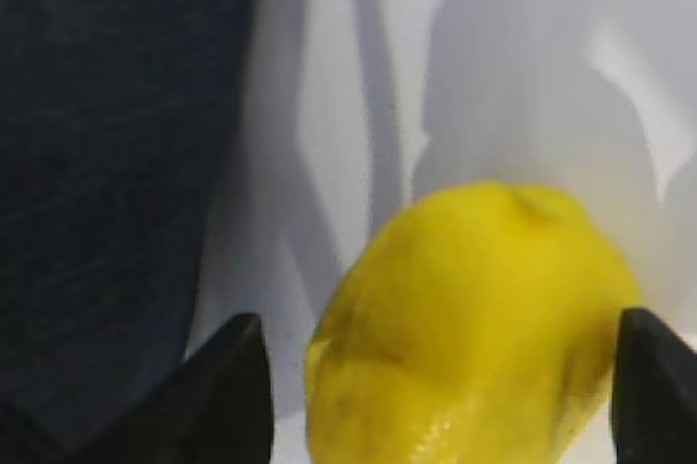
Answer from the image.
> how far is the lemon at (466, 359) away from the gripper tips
0.2 inches
